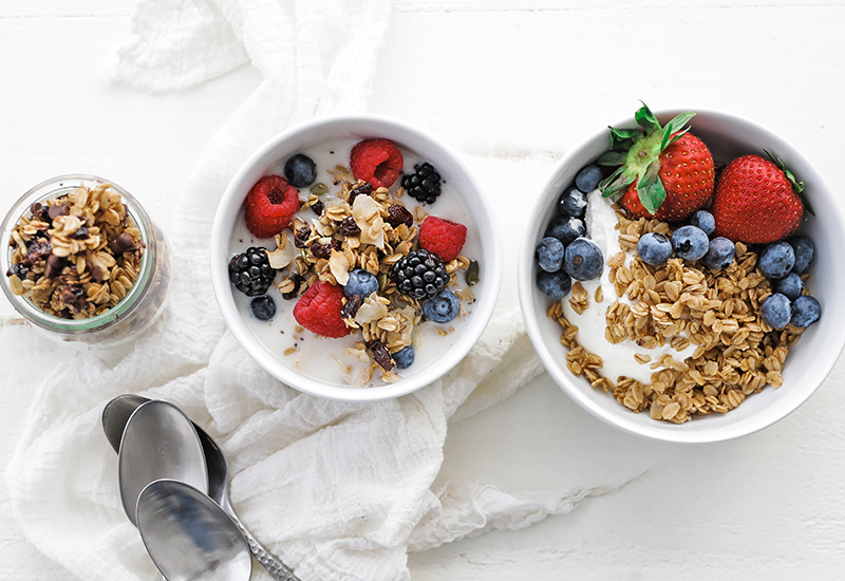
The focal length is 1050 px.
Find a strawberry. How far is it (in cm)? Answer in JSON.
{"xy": [659, 168], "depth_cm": 45.3}
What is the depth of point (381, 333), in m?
0.464
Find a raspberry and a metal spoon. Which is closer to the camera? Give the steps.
Raspberry: at (270, 206), depth: about 46.4 cm
Metal spoon: at (158, 452), depth: about 52.6 cm
Compare the depths: 46.4 < 52.6
Closer to the camera: raspberry
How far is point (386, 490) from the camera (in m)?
0.524
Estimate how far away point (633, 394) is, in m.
0.480
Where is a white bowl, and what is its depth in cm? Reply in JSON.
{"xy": [406, 143], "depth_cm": 47.9}
